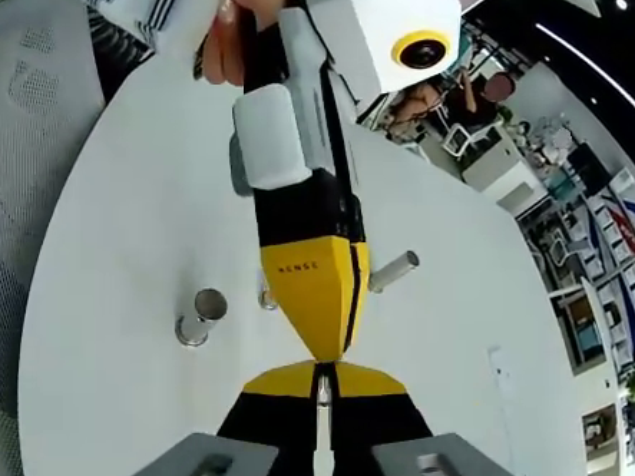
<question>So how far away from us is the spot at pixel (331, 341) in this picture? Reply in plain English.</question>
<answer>10.2 cm or so.</answer>
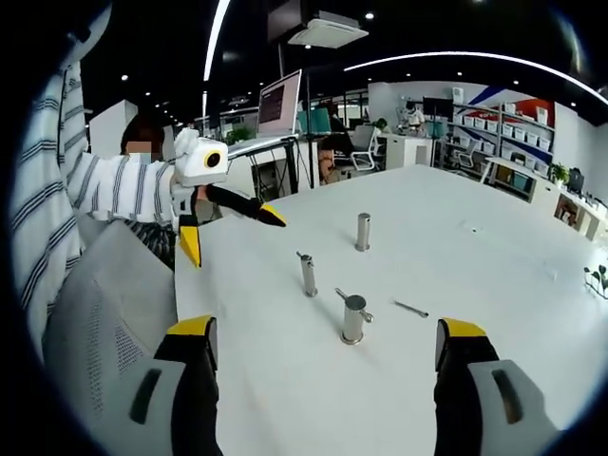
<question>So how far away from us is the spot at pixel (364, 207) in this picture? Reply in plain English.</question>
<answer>50.5 cm or so.</answer>
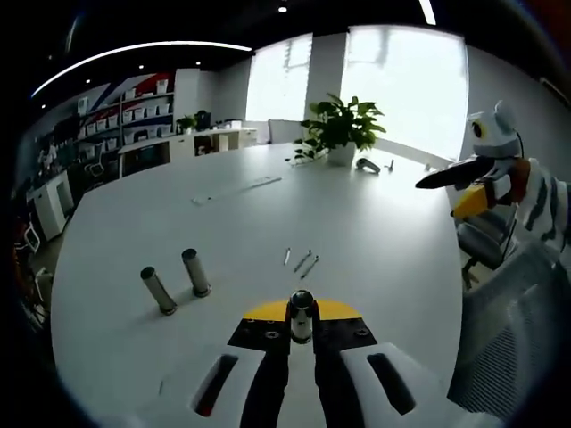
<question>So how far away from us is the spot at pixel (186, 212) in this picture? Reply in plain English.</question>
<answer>37.8 cm or so.</answer>
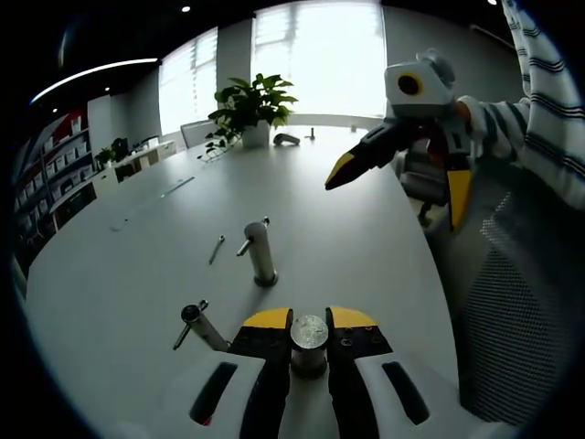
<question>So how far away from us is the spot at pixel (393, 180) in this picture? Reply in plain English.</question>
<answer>44.5 cm or so.</answer>
